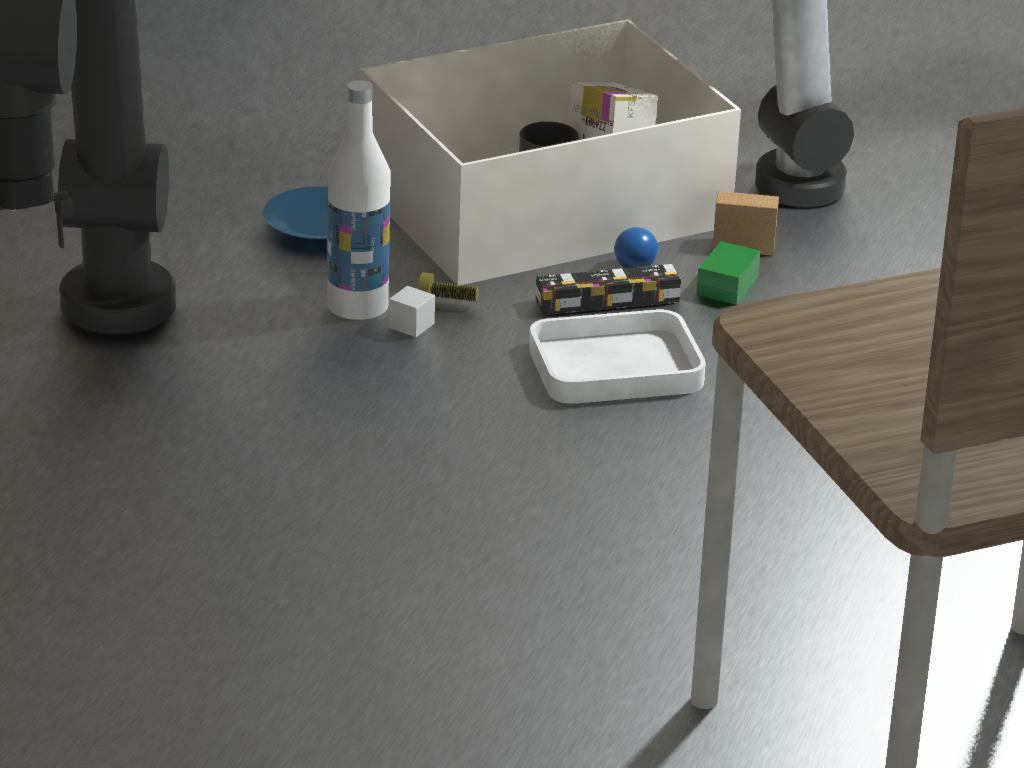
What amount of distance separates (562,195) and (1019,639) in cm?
93.5

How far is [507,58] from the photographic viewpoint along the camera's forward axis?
4.183 m

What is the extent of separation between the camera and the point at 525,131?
412.7 cm

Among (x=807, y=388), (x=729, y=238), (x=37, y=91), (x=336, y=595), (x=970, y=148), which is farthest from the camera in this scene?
(x=729, y=238)

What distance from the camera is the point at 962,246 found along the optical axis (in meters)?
2.520

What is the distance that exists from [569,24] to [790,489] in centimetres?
126.9

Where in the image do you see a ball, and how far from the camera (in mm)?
(636, 248), 3960 mm

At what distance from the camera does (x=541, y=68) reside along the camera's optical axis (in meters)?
4.217

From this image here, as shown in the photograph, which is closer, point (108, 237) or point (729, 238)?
point (108, 237)

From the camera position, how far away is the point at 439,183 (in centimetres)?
393.4

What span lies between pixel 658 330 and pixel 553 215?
0.220m

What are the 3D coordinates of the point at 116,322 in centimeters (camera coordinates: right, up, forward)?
(-48.0, 7.5, 380.5)

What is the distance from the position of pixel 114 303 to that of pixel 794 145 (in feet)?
3.045

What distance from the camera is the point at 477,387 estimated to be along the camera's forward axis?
12.271ft

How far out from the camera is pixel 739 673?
3.266 metres

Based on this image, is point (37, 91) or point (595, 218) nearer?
point (37, 91)

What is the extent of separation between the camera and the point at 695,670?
3.195m

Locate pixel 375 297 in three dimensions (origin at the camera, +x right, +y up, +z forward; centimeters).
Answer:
(-16.8, 10.7, 386.1)

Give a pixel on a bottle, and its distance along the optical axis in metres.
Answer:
[358, 216], 3.794 metres
